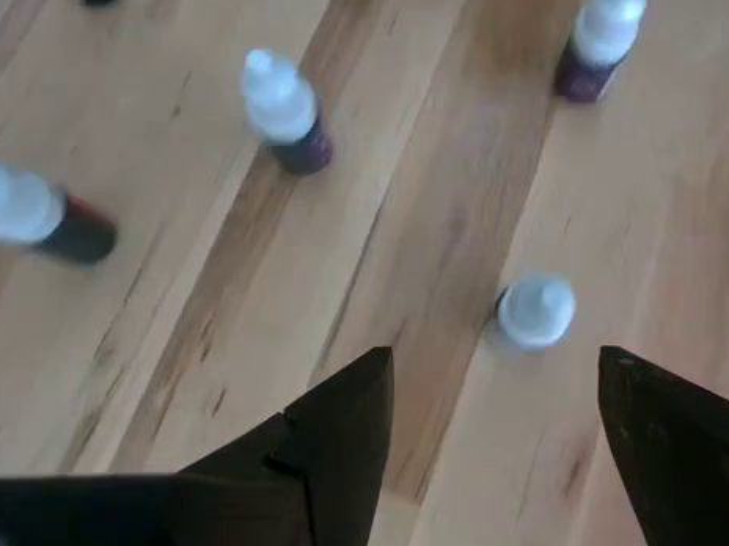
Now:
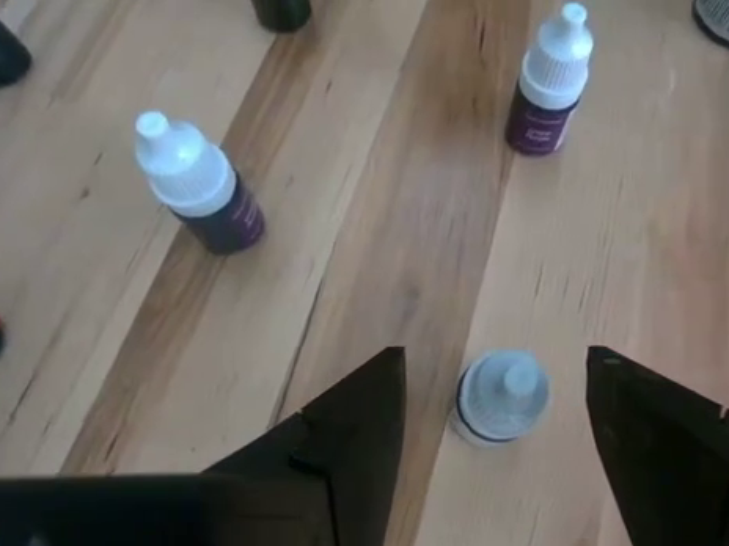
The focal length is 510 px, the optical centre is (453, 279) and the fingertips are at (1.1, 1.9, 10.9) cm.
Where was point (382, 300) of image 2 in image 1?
[432, 226]
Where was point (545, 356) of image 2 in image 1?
[573, 283]
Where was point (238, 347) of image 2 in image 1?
[308, 259]
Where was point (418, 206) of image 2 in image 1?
[468, 145]
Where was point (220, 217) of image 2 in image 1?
[301, 144]
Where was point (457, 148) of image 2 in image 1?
[508, 92]
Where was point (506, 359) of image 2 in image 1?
[540, 281]
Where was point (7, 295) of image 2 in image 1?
[116, 197]
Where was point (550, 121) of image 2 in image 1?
[597, 73]
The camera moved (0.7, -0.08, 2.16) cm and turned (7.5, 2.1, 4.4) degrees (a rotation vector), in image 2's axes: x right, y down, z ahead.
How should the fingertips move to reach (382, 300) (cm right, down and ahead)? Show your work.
In image 1: (432, 226)
Lens distortion: small
Corrected for the turn = (432, 226) rotated by (-7.5, -2.1, -4.4) degrees = (412, 295)
Disparity in x = 412 − 382 = 30 px
Pixels from centre = 412 − 453 = -41 px
Depth = (focal length × move right − pixels from centre × move ahead) ÷ disparity = (510 × 0.7 − (-41) × 2.16) ÷ 30 = (357 − (-88.56)) ÷ 30 = 445.56 ÷ 30 = 14.9 cm
Right of the camera = (x − centre x) × depth ÷ focal length = (382 − 453) × 14.9 ÷ 510 = -2.1 cm
Down from the camera = (y − centre y) × depth ÷ focal length = (300 − 279) × 14.9 ÷ 510 = 0.6 cm
Offset = (right, down, depth) − fingertips = (-2.1, 0.6, 14.9) − (1.1, 1.9, 10.9) = (-3.2, -1.3, 4.0) cm
Between the fingers? no
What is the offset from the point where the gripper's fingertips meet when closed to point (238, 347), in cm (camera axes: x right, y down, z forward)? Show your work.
In image 1: (308, 259)
Lens distortion: small
Corrected for the turn = (308, 259) rotated by (-7.5, -2.1, -4.4) degrees = (288, 338)
Disparity in x = 288 − 238 = 50 px
Pixels from centre = 288 − 453 = -165 px
Depth = (focal length × move right − pixels from centre × move ahead) ÷ disparity = (510 × 0.7 − (-165) × 2.16) ÷ 50 = (357 − (-356.4)) ÷ 50 = 713.4 ÷ 50 = 14.3 cm
Right of the camera = (x − centre x) × depth ÷ focal length = (238 − 453) × 14.3 ÷ 510 = -6.0 cm
Down from the camera = (y − centre y) × depth ÷ focal length = (347 − 279) × 14.3 ÷ 510 = 1.9 cm
Offset = (right, down, depth) − fingertips = (-6.0, 1.9, 14.3) − (1.1, 1.9, 10.9) = (-7.1, 0.0, 3.4) cm
Between the fingers? no
